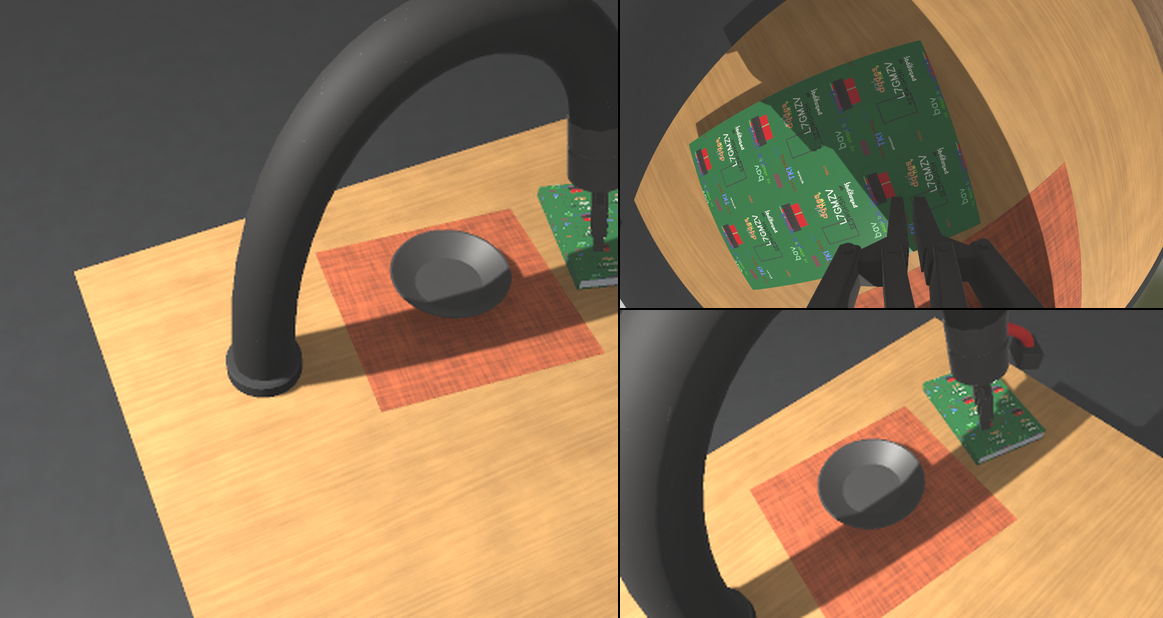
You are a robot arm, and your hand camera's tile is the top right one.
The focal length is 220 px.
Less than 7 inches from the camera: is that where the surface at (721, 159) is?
Yep
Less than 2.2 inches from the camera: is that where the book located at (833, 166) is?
Nope
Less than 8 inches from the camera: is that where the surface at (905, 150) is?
Yep
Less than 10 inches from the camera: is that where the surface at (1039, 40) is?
Yep
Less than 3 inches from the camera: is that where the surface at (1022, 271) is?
Nope
